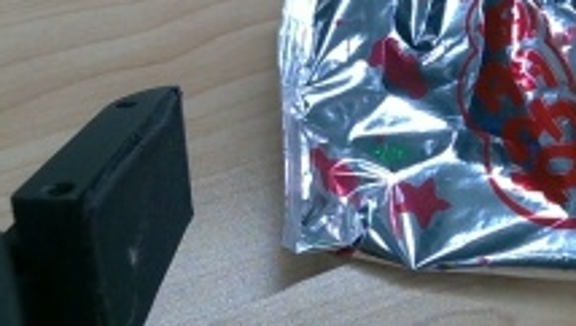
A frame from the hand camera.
[request] What depth does the camera see point (469, 171) at? Roughly is fine.
[reply] 155 mm
[request] Can you tell how far point (4, 6) is from the camera? Roughly is fine.
[reply] 193 mm
[request] Which of point (200, 9) and point (1, 273) is at the front, depth-wise?
[reply] Point (1, 273)
